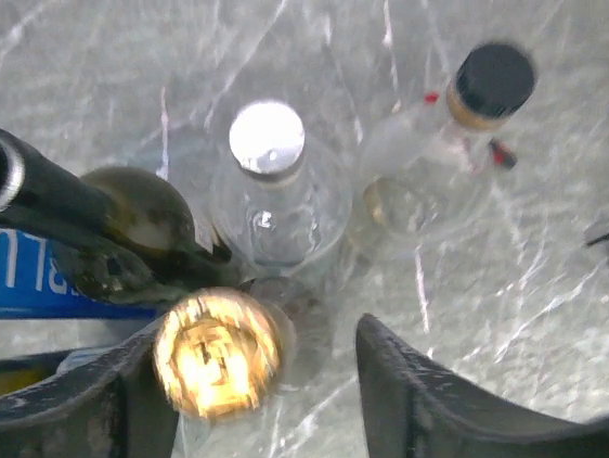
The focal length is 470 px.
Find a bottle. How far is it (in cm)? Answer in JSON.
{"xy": [113, 214], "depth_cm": 20.3}
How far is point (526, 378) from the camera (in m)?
0.41
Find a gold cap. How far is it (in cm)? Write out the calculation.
Location: (218, 347)
Edge pixels: (156, 368), (280, 335)
Apparent size = √((280 - 156)² + (368 - 335)²) = 128 px
Actual size ≈ 2.8 cm
Depth = focal length · actual size / apparent size = 470 · 2.8 / 128 = 10.3 cm
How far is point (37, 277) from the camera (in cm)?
23.5
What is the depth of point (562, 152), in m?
0.43
